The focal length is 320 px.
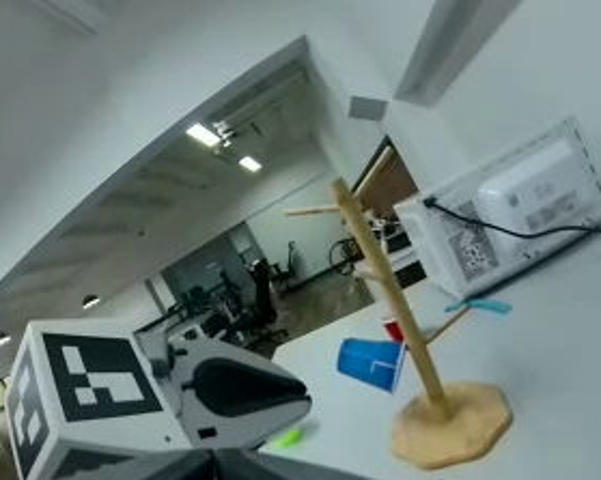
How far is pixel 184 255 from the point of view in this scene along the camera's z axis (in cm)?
492.6

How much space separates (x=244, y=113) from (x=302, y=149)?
146.3cm

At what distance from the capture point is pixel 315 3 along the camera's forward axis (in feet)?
6.065

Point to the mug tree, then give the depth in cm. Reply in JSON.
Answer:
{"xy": [401, 321], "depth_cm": 37.7}

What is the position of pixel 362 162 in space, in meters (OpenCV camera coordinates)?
(0.734, -0.900, 3.901)

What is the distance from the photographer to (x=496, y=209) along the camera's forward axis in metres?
0.657

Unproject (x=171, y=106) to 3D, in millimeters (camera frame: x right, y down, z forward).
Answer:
(-819, -919, 2020)

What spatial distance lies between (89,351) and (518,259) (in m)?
0.792

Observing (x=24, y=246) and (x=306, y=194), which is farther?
(x=306, y=194)

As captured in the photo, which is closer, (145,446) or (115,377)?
(145,446)

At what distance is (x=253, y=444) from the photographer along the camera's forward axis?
18.0 centimetres

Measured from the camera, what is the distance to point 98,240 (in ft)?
13.758

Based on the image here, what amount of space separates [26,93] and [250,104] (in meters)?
2.555

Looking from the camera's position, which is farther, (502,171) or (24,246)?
(24,246)

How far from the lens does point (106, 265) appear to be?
443.2 cm

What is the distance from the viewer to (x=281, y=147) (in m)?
5.409

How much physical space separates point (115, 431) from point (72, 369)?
1.48 inches

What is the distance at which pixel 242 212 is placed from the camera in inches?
213.52
